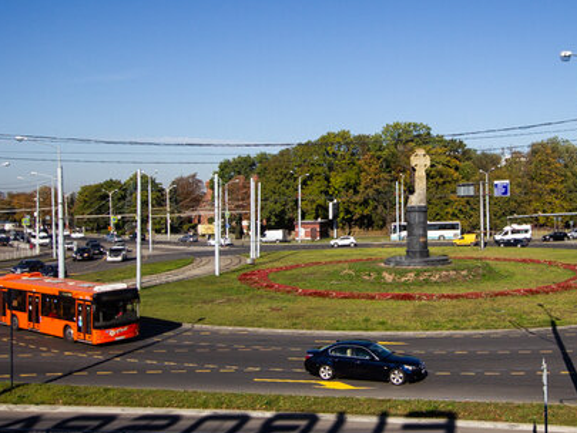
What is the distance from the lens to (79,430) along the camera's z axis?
16263 mm

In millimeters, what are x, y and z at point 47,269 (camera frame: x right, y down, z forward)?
(-20954, 4905, 60768)

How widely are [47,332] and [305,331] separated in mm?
12159

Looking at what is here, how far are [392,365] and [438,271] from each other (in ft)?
81.2

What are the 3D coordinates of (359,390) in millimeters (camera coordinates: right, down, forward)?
(2312, 5623, 20164)

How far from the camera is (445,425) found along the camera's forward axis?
15.5 meters

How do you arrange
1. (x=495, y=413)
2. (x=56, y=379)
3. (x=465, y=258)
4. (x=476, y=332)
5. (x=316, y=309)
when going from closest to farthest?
(x=495, y=413) < (x=56, y=379) < (x=476, y=332) < (x=316, y=309) < (x=465, y=258)

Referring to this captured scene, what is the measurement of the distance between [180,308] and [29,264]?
28382mm

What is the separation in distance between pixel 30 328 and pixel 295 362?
1566cm

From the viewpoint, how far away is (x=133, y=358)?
27.0 m

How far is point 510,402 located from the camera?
17.2 m

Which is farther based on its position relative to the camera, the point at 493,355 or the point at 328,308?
the point at 328,308

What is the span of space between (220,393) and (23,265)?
49.1 meters

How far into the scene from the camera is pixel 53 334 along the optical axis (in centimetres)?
3200

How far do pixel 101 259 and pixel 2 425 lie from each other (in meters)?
66.1

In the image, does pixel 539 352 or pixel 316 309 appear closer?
pixel 539 352

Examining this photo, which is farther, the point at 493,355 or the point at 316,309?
the point at 316,309

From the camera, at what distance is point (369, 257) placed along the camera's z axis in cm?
6117

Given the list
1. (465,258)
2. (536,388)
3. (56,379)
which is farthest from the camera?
(465,258)

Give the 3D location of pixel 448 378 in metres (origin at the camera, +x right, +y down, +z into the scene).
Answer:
(5.44, 5.52, 20.94)

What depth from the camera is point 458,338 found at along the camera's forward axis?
28.1 meters

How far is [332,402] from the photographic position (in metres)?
17.8

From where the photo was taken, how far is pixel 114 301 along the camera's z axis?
30.0 metres
